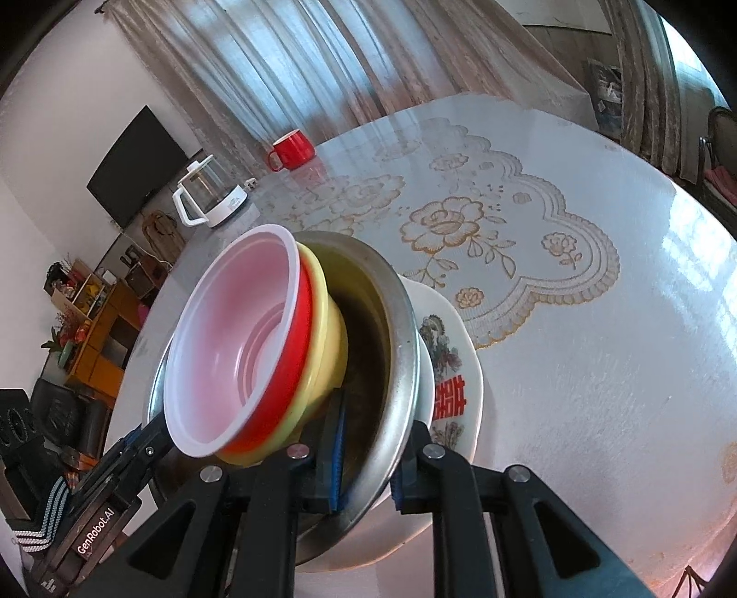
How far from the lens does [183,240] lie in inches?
80.86

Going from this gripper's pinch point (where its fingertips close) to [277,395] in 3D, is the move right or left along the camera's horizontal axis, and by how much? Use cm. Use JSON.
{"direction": "left", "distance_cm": 3.0}

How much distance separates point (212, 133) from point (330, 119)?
0.82 metres

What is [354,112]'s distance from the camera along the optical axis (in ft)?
4.75

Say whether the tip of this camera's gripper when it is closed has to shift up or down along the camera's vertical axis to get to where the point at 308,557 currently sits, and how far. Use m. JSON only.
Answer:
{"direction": "down", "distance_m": 0.041}

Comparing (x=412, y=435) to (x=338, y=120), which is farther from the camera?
(x=338, y=120)

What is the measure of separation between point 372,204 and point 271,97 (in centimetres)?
168.3

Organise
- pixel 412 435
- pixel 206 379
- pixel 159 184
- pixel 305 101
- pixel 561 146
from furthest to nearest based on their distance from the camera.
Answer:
pixel 159 184
pixel 305 101
pixel 561 146
pixel 206 379
pixel 412 435

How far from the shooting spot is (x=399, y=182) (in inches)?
14.12

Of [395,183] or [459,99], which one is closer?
[395,183]

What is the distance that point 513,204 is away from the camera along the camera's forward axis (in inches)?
9.47

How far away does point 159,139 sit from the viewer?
1.36 meters

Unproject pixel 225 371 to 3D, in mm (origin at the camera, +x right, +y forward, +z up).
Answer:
(-82, 153, -31)

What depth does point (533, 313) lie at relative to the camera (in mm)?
172

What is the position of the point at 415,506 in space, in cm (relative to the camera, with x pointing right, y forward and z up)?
(1.4, 6.4, -5.1)

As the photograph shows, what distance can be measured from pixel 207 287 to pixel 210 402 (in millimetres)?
68

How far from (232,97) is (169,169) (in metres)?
0.78

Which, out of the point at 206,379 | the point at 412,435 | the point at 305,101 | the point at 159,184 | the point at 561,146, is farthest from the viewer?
the point at 159,184

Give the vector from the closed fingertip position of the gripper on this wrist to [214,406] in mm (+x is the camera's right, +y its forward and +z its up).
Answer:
(-83, 7, -11)

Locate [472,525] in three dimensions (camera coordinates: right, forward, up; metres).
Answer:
(0.025, 0.047, -0.046)

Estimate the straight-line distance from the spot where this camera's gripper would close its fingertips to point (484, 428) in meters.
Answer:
0.08

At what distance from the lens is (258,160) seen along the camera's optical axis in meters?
1.65

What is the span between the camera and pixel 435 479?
68mm

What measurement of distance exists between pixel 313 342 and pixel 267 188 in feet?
2.25

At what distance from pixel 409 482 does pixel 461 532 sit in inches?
0.94

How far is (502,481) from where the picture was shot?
0.06 metres

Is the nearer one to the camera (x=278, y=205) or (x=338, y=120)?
(x=278, y=205)
